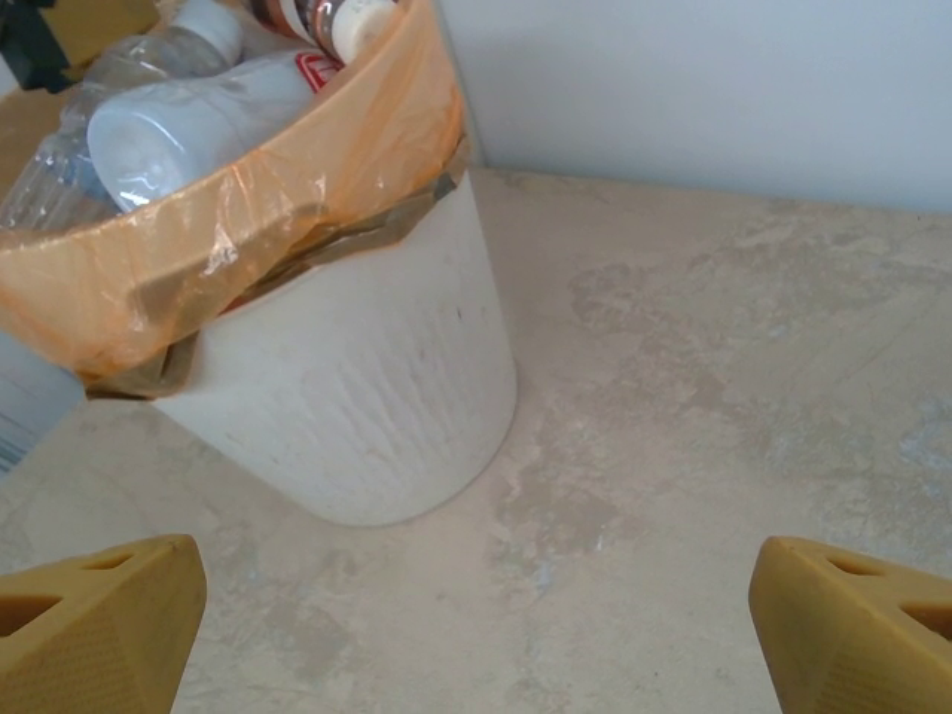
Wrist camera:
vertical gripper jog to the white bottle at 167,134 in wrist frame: up 0.05 m
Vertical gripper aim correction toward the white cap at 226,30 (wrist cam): up
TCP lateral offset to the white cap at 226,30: left 0.12 m
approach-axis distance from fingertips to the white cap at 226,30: 0.24 m
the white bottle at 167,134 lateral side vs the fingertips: left
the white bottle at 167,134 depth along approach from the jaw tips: 0.14 m
